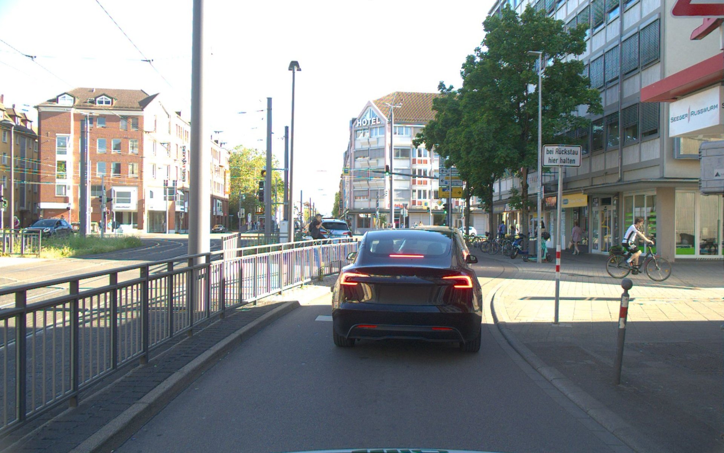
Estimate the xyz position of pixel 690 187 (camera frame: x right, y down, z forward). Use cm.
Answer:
(1360, -141, 2570)

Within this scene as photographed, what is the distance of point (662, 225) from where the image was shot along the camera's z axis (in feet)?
83.8

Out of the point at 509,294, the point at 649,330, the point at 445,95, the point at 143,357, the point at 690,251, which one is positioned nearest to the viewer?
the point at 143,357

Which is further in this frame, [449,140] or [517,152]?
[449,140]

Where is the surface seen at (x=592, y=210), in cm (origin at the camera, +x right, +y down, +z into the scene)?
(1210, -66, 3280)

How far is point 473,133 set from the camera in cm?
2791

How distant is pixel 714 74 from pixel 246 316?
7.19m

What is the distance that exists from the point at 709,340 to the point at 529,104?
20.8 meters

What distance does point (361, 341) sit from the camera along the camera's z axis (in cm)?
751

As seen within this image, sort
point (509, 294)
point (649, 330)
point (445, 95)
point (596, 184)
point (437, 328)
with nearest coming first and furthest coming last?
1. point (437, 328)
2. point (649, 330)
3. point (509, 294)
4. point (596, 184)
5. point (445, 95)

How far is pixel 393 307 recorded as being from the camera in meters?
6.84

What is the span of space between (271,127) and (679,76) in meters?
19.4

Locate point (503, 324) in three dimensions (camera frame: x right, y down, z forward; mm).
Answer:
(2092, 1493, 9422)

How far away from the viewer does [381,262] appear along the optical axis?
6.92 meters

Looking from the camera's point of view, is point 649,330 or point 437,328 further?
point 649,330

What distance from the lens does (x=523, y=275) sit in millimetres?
18285

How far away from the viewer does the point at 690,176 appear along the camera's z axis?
1008 inches

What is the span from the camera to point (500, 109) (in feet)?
90.5

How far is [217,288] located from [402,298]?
293 centimetres

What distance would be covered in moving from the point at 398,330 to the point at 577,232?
2729cm

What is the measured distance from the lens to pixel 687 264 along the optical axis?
24.0 meters

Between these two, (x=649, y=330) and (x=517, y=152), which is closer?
(x=649, y=330)

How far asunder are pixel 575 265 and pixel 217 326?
1841cm
